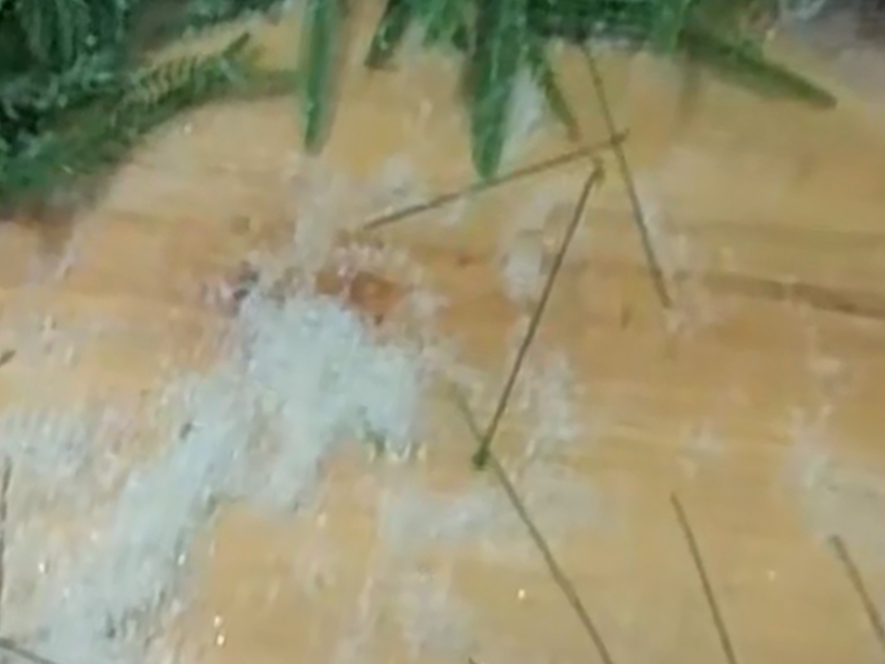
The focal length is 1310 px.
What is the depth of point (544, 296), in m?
0.370
